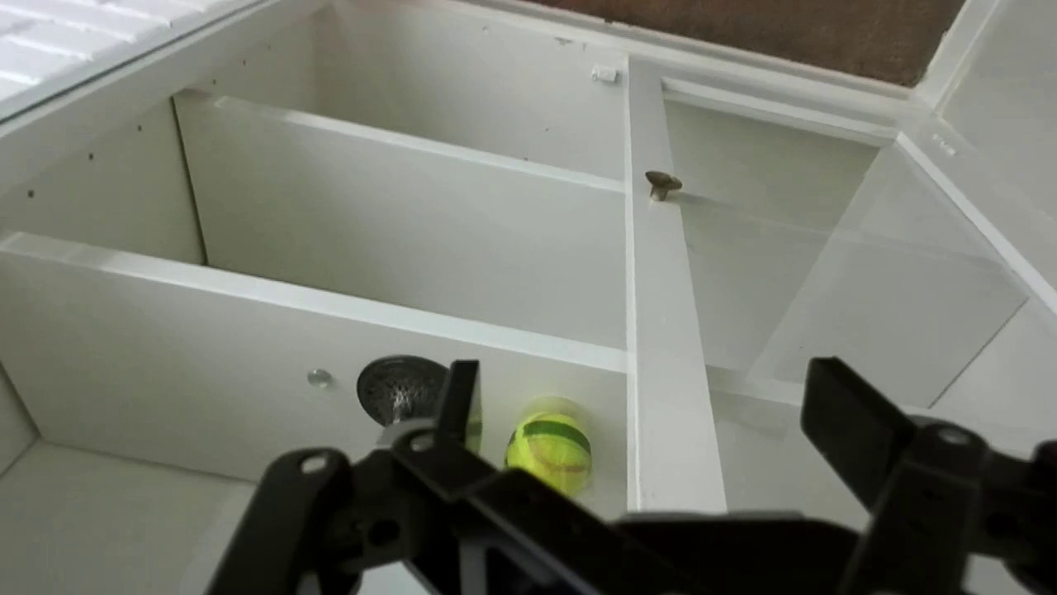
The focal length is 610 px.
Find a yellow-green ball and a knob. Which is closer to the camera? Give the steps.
Yellow-green ball: pixel (550, 455), depth ≈ 41.9 cm
Knob: pixel (663, 184), depth ≈ 58.4 cm
Compare the depths: 41.9 < 58.4
Answer: yellow-green ball
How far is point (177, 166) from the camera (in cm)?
70.8
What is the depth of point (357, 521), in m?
0.111
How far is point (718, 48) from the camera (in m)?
1.081
